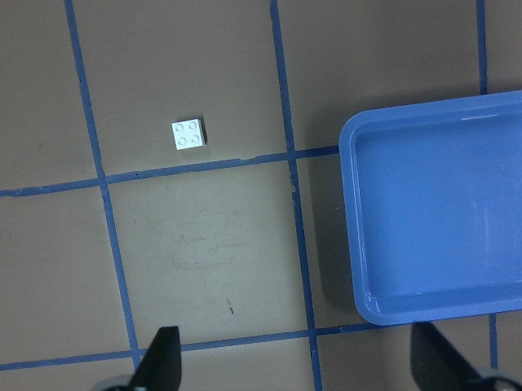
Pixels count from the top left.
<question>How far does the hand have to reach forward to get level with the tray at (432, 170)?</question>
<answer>32.0 centimetres</answer>
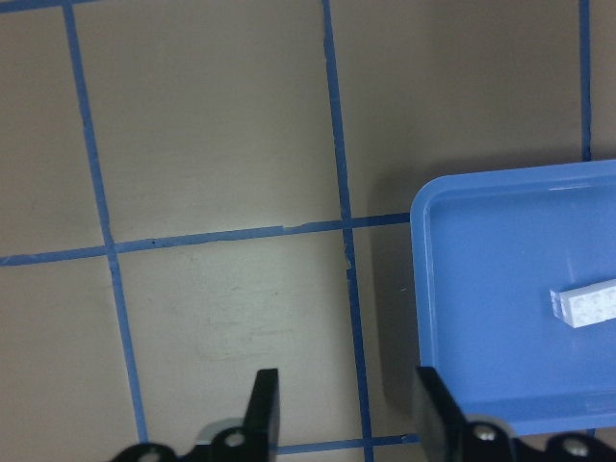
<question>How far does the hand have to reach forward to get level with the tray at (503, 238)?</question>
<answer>29.2 centimetres</answer>
